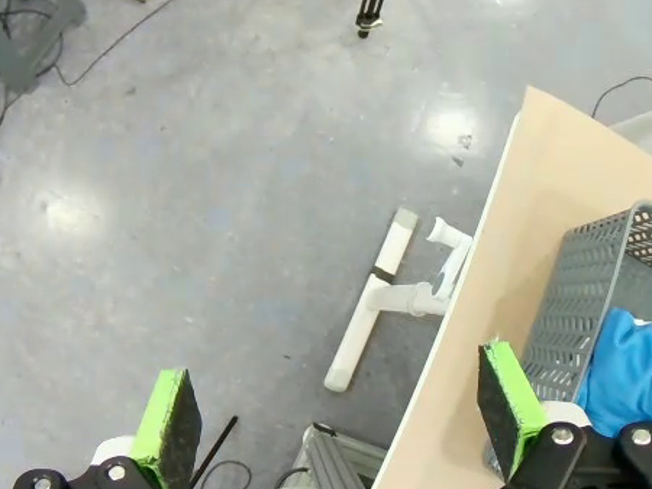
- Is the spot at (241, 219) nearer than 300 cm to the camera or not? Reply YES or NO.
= YES.
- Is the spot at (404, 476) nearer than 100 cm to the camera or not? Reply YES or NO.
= YES.
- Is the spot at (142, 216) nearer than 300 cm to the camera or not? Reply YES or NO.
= YES.
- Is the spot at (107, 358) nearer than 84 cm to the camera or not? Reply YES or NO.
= NO.
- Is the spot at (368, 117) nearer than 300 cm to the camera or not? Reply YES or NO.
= YES.
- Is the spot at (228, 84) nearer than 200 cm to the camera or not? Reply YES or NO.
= YES.
